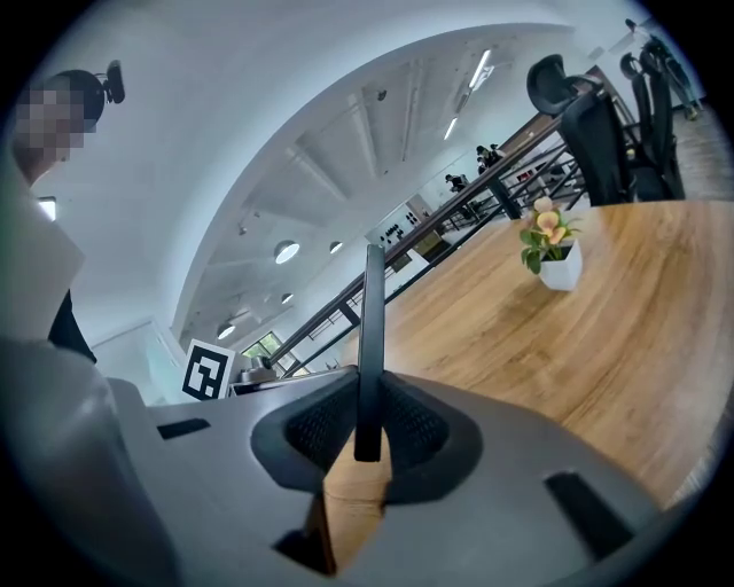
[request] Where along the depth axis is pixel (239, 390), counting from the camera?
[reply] around 4.7 in
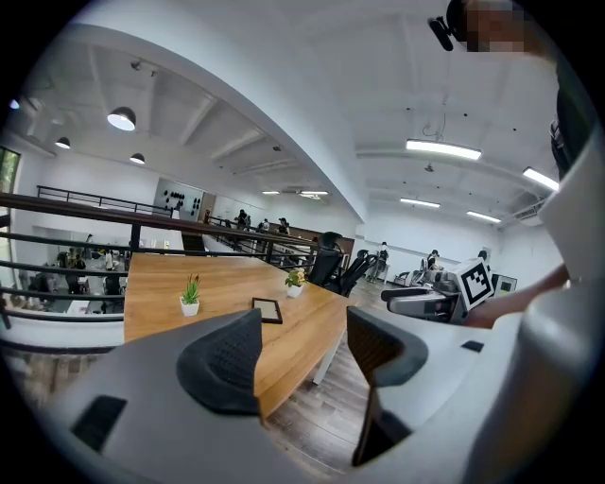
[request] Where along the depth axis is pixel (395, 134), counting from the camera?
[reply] around 87.6 in
